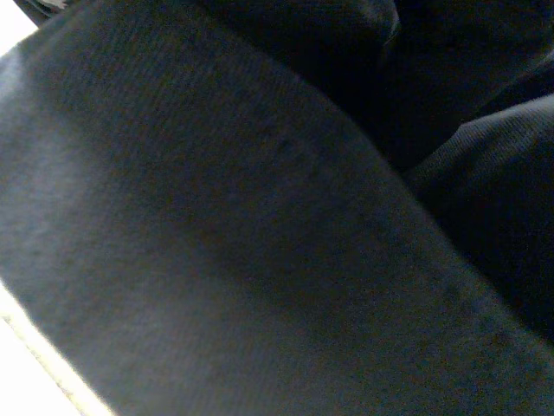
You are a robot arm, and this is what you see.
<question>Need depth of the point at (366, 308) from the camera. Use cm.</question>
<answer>7.1cm</answer>
